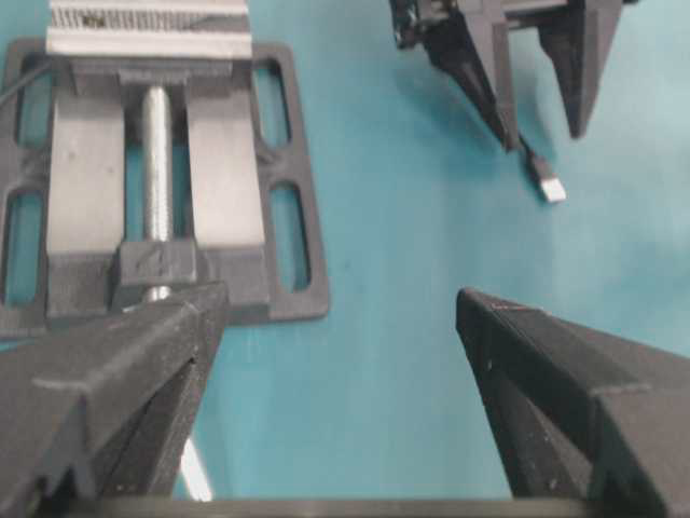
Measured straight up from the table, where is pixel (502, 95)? 0.043 m.
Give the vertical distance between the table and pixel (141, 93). 0.034 m.
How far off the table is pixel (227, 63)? 0.042 m.
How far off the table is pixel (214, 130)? 0.026 m.
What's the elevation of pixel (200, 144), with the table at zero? 0.027 m.
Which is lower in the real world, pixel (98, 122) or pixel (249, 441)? Pixel (249, 441).
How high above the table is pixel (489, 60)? 0.055 m.
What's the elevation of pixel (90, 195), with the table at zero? 0.026 m.
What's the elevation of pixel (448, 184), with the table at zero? 0.000 m.
